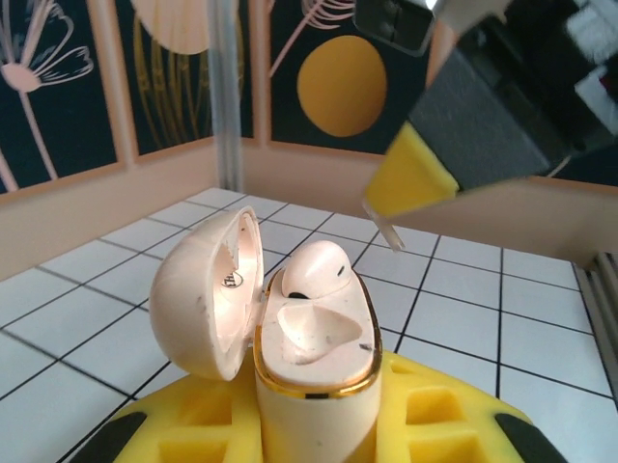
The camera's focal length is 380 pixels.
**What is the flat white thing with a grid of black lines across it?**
A white tiled surface

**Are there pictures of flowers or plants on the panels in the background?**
Yes, the dark panels at the back show stylised plant designs.

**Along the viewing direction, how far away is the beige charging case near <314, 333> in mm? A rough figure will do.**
The photo places the beige charging case near <314, 333> at a depth of 69 millimetres.

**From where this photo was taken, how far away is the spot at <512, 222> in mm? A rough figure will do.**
The distance from the camera to the spot at <512, 222> comes out to 670 millimetres.

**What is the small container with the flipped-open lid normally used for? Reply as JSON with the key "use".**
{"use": "storing and charging wireless earbuds"}

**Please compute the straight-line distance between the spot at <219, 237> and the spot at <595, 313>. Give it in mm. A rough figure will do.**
The 3D distance between the spot at <219, 237> and the spot at <595, 313> comes to 565 millimetres.

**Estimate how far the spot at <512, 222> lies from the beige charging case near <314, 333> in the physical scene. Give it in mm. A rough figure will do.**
A straight line from the beige charging case near <314, 333> to the spot at <512, 222> would be 702 millimetres long.

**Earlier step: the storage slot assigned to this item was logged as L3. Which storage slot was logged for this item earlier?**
Slot L3

